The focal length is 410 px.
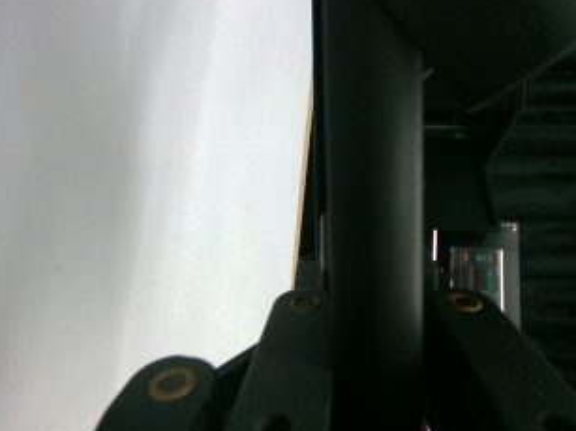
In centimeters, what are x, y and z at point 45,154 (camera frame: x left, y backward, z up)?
(8.4, -15.1, 2.1)

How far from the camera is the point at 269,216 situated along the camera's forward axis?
377mm

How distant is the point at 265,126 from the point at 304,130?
13.4cm

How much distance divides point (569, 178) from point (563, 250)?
14.89 inches

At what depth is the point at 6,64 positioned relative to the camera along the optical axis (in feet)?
0.448

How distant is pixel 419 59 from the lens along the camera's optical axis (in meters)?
0.055

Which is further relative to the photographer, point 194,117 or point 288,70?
point 288,70

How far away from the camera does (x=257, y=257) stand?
13.89 inches

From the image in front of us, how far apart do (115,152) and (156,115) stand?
3.6 centimetres

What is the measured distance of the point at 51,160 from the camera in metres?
0.153

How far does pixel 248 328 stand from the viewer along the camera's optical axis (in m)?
0.336

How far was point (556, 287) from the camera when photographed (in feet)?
6.358

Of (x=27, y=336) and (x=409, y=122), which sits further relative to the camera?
(x=27, y=336)

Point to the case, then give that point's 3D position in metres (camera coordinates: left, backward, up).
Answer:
(372, 178), at (-0.012, -0.055, 0.005)

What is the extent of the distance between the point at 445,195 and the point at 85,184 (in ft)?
5.668

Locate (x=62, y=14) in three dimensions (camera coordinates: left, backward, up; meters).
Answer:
(0.081, -0.155, 0.073)

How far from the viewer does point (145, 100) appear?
0.201m

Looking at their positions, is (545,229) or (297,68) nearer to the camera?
(297,68)
